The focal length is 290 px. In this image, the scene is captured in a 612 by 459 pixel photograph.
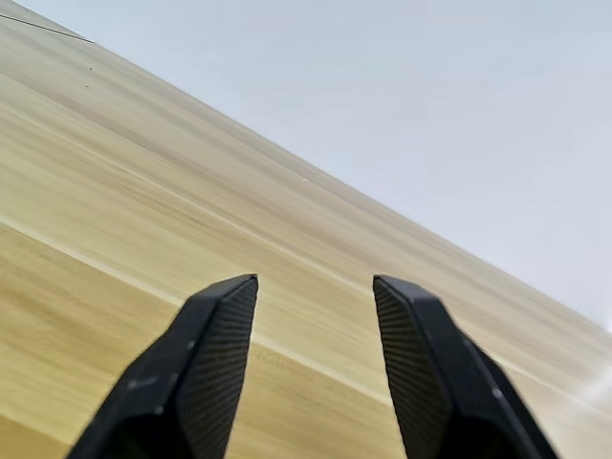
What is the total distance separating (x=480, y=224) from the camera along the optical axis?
542 mm

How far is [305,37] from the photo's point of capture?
434mm

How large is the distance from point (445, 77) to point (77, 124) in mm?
477

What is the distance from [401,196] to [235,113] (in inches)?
12.81

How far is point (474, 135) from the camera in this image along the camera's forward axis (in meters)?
0.473

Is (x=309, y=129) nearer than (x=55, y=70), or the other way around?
(x=55, y=70)

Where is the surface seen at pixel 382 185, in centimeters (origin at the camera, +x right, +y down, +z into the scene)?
(12.6, -10.9, 52.4)

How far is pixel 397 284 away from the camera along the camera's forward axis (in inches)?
3.26

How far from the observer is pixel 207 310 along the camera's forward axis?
2.71 inches

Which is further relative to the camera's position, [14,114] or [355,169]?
[355,169]

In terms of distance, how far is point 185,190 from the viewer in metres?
0.279

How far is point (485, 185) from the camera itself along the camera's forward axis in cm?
50.9

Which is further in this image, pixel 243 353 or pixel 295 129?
pixel 295 129

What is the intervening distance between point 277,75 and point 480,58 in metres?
0.305

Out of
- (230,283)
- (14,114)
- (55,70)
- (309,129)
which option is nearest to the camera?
(230,283)

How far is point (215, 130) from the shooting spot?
0.447 meters

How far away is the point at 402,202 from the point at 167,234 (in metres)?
0.424

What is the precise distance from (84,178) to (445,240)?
0.554 metres

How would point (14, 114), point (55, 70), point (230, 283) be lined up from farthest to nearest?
1. point (55, 70)
2. point (14, 114)
3. point (230, 283)

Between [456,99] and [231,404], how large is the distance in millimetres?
523

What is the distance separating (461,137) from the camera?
477 millimetres

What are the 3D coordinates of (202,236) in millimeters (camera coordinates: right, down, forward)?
(-90, -8, 236)

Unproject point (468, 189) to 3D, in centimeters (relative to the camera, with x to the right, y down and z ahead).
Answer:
(27.6, -10.0, 51.5)
